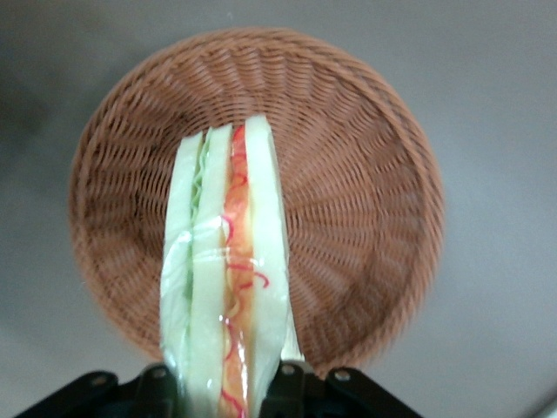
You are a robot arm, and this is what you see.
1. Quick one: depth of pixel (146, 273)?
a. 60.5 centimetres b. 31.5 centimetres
b.
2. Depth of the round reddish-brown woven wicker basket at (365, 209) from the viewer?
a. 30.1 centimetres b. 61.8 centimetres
a.
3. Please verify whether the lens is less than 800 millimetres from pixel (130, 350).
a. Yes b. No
a.
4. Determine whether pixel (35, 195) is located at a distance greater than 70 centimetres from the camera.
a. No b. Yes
a.
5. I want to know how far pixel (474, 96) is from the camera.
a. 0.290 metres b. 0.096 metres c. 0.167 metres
a.
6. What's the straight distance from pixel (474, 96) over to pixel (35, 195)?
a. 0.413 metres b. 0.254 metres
a.
